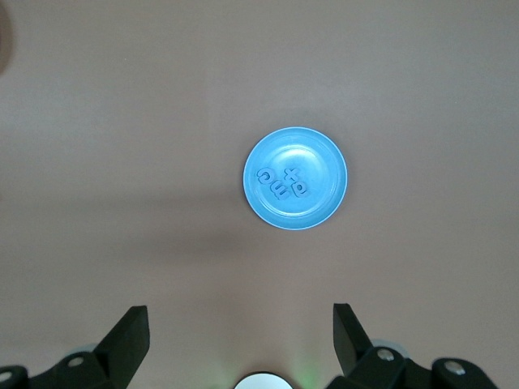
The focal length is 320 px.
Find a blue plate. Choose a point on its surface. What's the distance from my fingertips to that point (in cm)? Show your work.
Where the fingertips would meet: at (240, 309), depth ≈ 16.4 cm
Blue plate: at (294, 172), depth ≈ 61.1 cm
Forward = object depth - fingertip depth = 61.1 - 16.4 = 44.7 cm
Right of the fingertips ≈ 7.6 cm
Down from the fingertips ≈ -10.6 cm
Total distance = √(forward² + right² + down²) = √(44.7² + 7.6² + (-10.6)²) = 46.6 cm
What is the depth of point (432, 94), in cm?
58.5
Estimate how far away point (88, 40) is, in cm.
58.2
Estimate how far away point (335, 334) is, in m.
0.15
